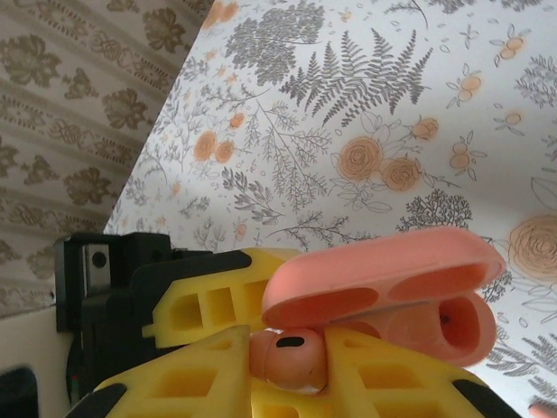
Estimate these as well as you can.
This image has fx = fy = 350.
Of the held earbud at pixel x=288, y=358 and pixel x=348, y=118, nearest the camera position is the held earbud at pixel x=288, y=358.
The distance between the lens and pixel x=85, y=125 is 0.545 metres.
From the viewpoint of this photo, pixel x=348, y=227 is 0.290 metres away.
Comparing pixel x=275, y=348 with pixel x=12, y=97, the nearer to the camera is pixel x=275, y=348.
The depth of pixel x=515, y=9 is 0.252 metres.
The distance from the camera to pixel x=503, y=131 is 0.237 metres.
